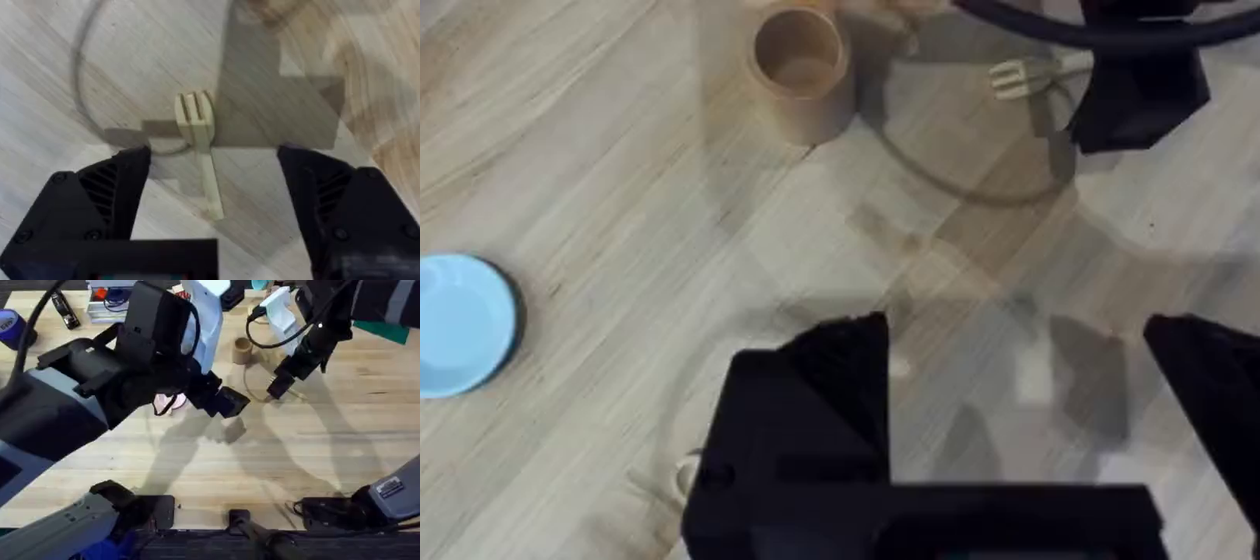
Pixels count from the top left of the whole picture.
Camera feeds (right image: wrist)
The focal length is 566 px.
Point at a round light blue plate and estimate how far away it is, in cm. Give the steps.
Location: (452, 323)
Endpoints: (460, 254), (460, 394)
Span in the image = 394 − 254 = 140 px
Real span ≈ 7.7 cm
Distance from the camera = focal length × real span / span in the image = 566 × 7.7 / 140 = 31.1 cm
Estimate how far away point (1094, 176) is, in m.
0.350
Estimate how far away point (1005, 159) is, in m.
0.349
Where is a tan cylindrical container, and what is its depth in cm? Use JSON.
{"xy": [799, 68], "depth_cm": 33.6}
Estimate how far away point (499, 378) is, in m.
0.316
